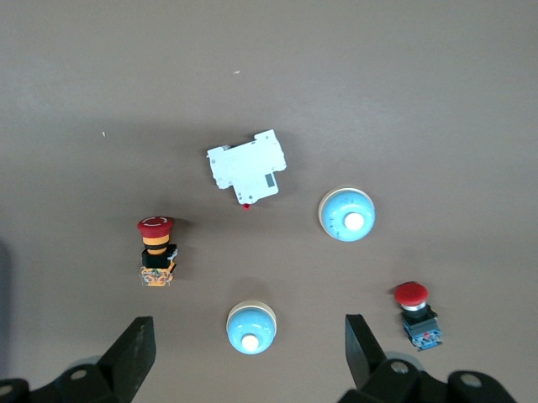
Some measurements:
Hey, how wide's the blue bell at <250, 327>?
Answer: Roughly 6.0 centimeters.
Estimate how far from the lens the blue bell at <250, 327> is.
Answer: Roughly 38.3 centimeters.
